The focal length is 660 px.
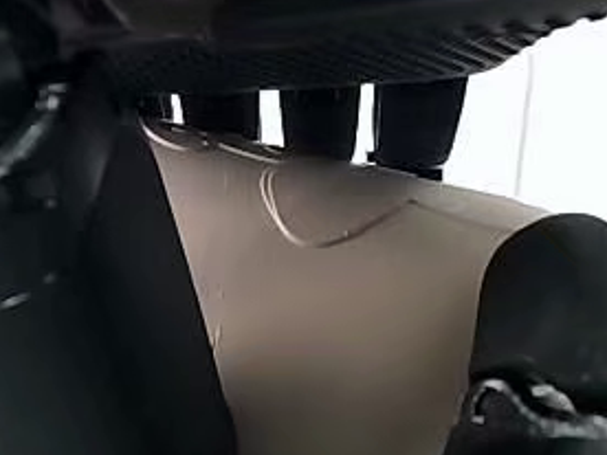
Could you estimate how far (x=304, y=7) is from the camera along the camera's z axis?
63 mm

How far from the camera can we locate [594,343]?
0.252 ft

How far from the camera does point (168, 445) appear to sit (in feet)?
0.237

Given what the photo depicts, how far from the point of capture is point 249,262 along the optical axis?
9.3cm

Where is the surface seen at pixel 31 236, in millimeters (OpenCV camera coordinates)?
(-25, 1, 58)

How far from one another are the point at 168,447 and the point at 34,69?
42 mm

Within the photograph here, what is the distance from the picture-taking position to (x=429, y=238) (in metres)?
0.093

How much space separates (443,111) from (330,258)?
3.8 centimetres

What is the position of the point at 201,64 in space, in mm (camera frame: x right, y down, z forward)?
(-12, -19, 77)

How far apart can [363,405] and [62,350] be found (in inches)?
1.66

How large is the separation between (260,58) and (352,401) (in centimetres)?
4.5

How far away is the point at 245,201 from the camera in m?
0.098

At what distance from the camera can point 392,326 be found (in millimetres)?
89

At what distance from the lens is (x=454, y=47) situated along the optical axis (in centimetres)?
7.7

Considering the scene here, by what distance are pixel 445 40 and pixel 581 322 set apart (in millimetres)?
35

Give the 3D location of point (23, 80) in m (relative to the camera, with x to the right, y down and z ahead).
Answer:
(-0.026, -0.014, 0.059)

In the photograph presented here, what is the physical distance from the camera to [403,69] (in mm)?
82

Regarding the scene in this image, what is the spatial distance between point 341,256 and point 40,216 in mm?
46
